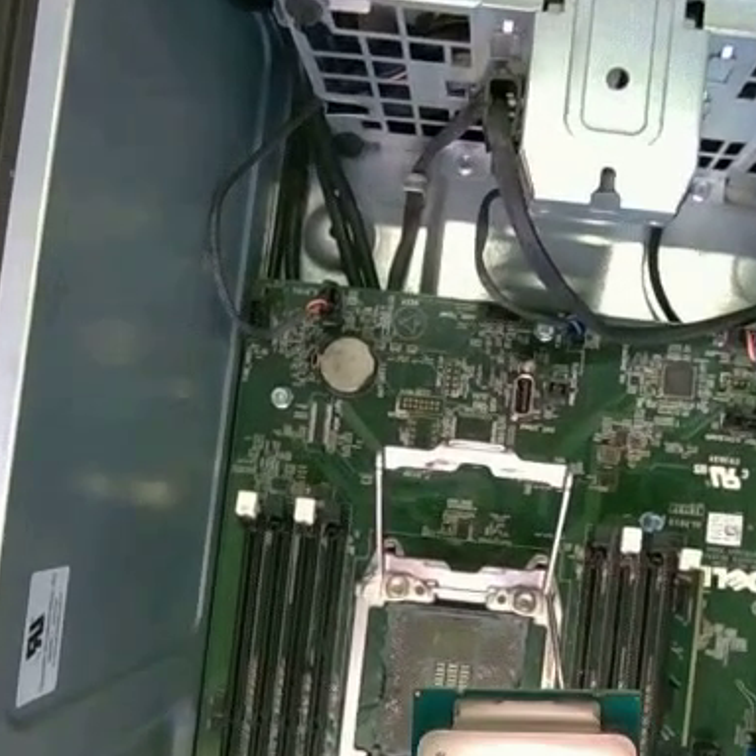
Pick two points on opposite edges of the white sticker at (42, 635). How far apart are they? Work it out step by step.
Real size ≈ 3.0 cm
Opposite edges: (35, 698), (50, 570)
Apparent size = √((50 − 35)² + (698 − 570)²) = 129 px
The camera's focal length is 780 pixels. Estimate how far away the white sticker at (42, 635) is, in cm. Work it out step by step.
Distance = focal length × real size ÷ apparent size = 780 × 3.0 ÷ 129 = 18.1 cm
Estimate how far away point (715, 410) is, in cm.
29.2
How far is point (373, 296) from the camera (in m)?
0.293
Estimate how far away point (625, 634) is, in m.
0.285
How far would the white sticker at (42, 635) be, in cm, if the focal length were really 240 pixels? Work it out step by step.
Distance = focal length × real size ÷ apparent size = 240 × 3.0 ÷ 129 = 5.6 cm
